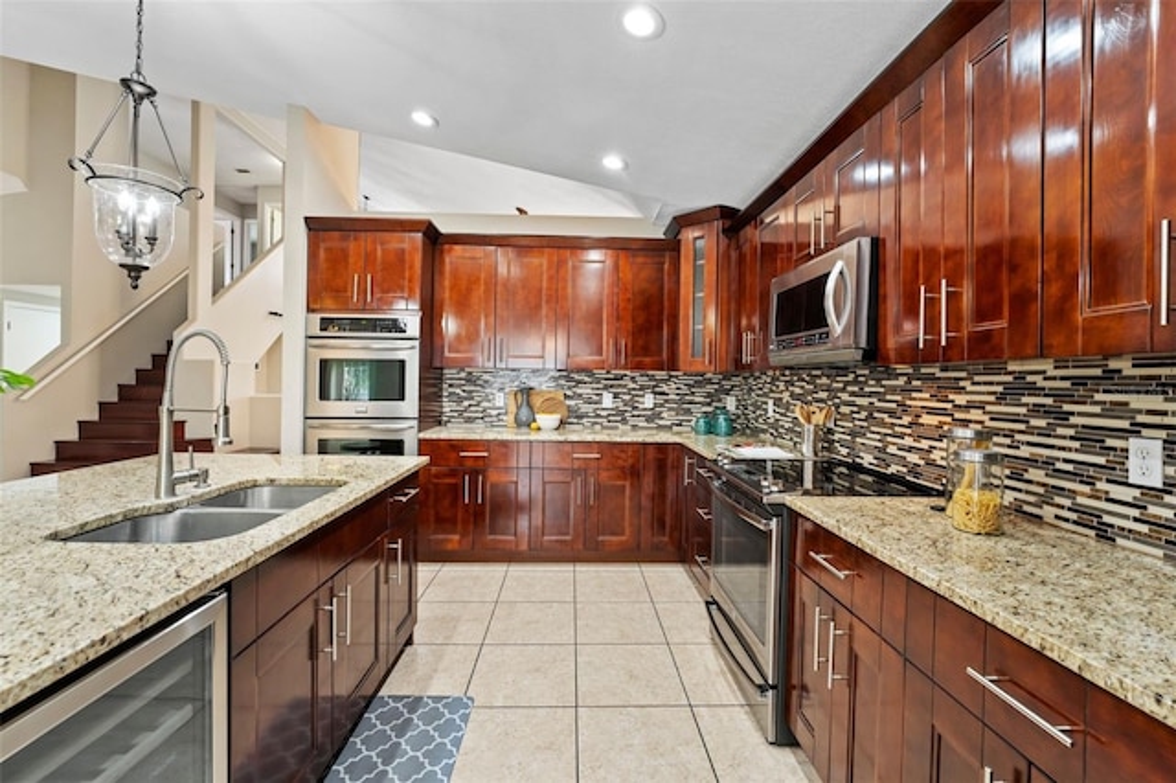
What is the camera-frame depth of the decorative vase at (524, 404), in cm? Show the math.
Edges: (524, 385), (524, 428)
Actual size across the view ≈ 34.1 cm
Apparent size = 428 − 385 = 43 px
Focal length ≈ 520 px
Distance from the camera = focal length × actual size ÷ apparent size = 520 × 34.1 ÷ 43 = 412.4 cm
